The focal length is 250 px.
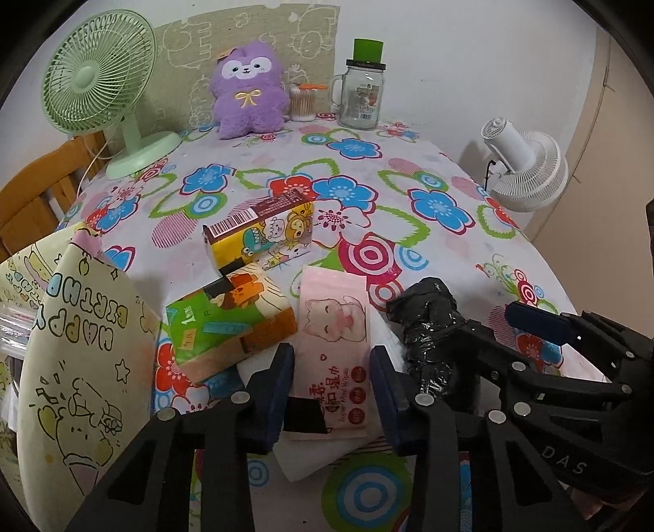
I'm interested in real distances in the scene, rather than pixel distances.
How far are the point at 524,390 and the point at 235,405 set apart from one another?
0.11 metres

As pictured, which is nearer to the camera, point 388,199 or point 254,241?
point 254,241

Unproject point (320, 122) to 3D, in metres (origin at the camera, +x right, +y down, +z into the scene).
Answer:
(-0.018, -0.322, 0.422)

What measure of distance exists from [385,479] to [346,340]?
8.4 cm

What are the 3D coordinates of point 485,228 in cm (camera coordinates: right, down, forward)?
(18.2, -6.7, 24.8)

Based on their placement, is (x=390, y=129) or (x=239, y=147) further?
(x=390, y=129)

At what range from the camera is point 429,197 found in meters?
0.27

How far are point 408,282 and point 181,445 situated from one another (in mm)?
179

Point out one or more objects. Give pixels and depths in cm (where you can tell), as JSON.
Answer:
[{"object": "open cream gift bag", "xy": [85, 355]}, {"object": "pale green desk fan", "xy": [106, 90]}, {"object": "purple plush toy", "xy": [249, 93], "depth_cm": 31.9}, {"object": "green lid", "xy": [368, 50]}, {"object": "yellow cartoon-animal tissue packet", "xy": [266, 237], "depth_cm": 15.6}]

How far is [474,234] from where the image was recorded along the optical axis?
0.780ft

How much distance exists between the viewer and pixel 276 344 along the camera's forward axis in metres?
0.13

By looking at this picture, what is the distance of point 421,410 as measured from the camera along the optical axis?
0.07m

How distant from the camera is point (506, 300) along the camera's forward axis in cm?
18.5

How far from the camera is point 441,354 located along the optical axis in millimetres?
124

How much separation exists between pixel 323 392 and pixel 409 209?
0.690 ft

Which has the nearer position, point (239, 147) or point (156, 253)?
point (156, 253)

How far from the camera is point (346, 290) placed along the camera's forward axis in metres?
0.14

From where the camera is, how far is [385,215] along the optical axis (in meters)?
0.24
